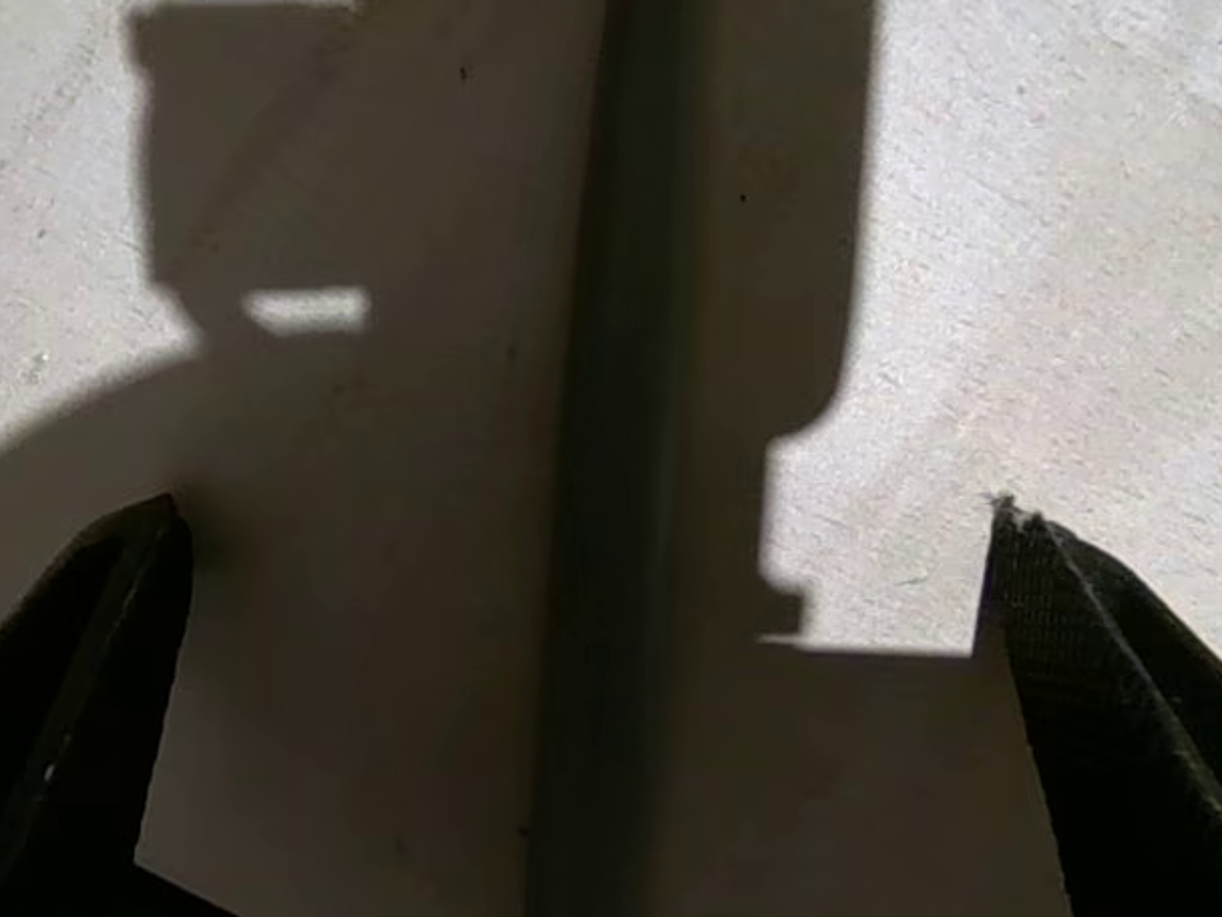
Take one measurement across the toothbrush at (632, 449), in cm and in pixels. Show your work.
Real span ≈ 1.1 cm
Endpoints: (558, 444), (674, 453)
Span in pixels = √((674 - 558)² + (453 - 444)²) = 116 px
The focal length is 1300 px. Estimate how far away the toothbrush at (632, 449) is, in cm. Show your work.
Depth = focal length · real span / span in pixels = 1300 · 1.1 / 116 = 12.3 cm
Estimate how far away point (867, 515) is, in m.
0.12
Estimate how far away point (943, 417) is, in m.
0.12
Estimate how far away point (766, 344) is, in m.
0.12
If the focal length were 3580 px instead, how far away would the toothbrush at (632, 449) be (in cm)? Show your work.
Depth = focal length · real span / span in pixels = 3580 · 1.1 / 116 = 33.9 cm
